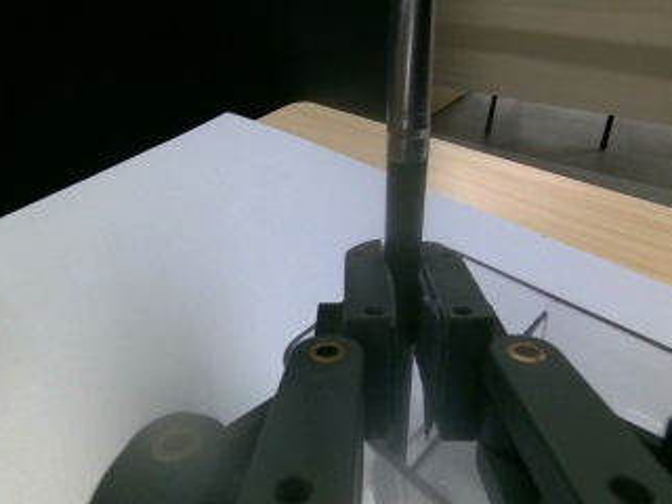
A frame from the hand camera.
Between pixel column 158, row 127 and the pen at column 408, row 116, the nearer to the camera turns out to be the pen at column 408, row 116.
From the lens, pixel column 452, row 59 is about 58 inches away.
The distance from the camera to pixel column 28, row 244 comes out to 15 inches.
The z-distance from the camera to pixel column 242, row 381 is 9 inches.
Comparing pixel column 238, row 135 and pixel column 670, row 160, the smaller distance from the camera belongs to pixel column 238, row 135.
